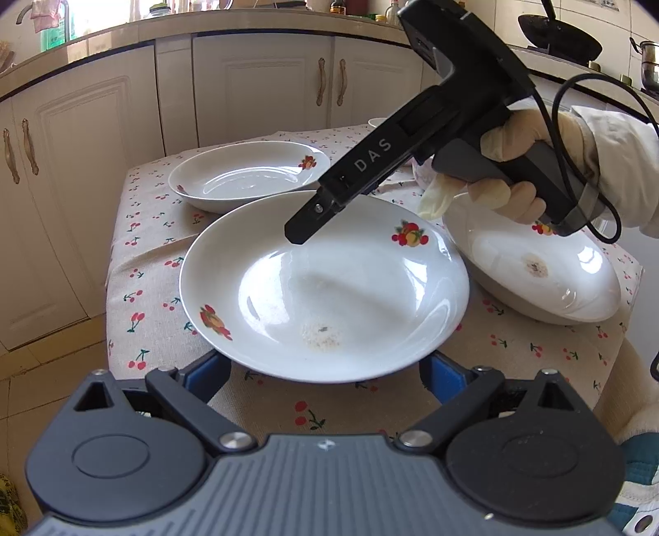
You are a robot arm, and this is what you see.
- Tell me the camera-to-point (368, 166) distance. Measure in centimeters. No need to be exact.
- 14 centimetres
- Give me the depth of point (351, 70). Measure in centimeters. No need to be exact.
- 74 centimetres
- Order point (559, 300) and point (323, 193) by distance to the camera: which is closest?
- point (323, 193)
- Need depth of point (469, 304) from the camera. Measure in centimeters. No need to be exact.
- 20 centimetres
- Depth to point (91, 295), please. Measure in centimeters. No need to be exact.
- 70 centimetres
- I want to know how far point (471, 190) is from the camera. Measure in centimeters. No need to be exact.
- 17 centimetres
